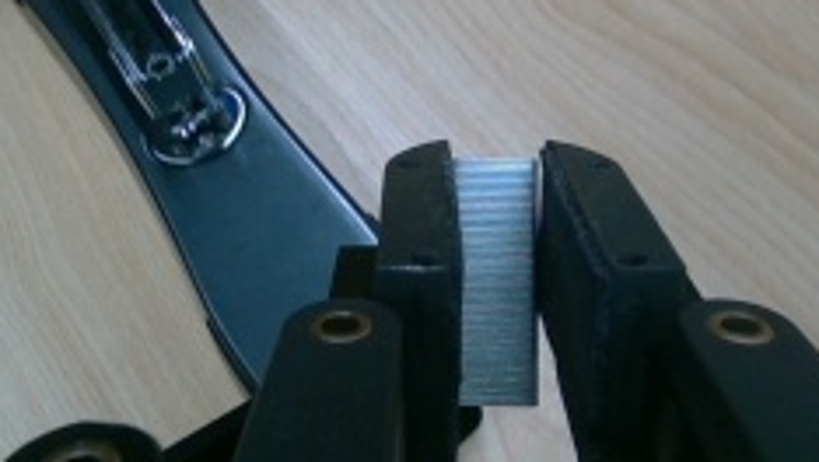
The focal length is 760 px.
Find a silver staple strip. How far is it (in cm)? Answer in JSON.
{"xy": [491, 180], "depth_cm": 10.8}
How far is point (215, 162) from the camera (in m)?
0.208
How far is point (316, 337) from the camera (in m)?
0.069
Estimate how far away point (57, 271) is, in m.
0.212
